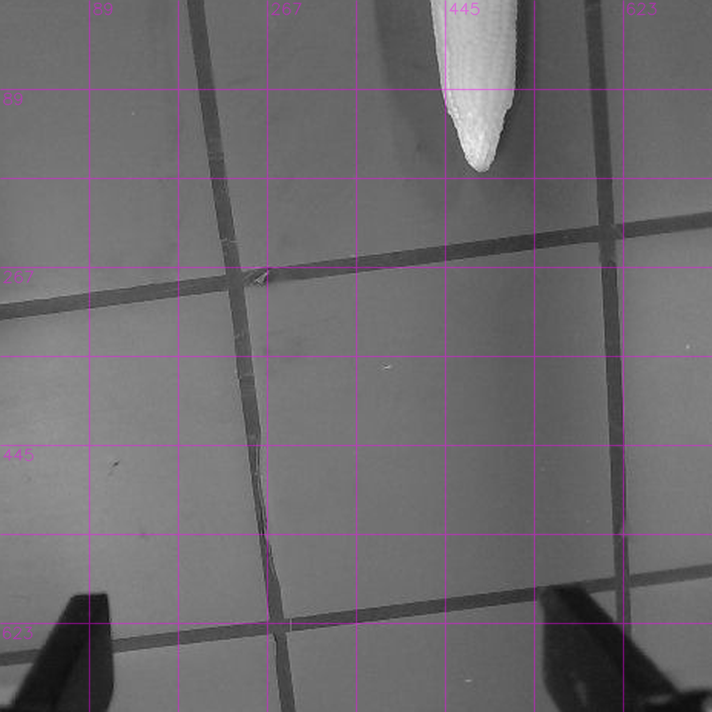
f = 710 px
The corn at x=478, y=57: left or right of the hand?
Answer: Right.
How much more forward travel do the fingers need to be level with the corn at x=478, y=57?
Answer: 0.251 m.
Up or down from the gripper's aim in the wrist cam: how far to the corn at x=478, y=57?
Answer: 0.193 m up.
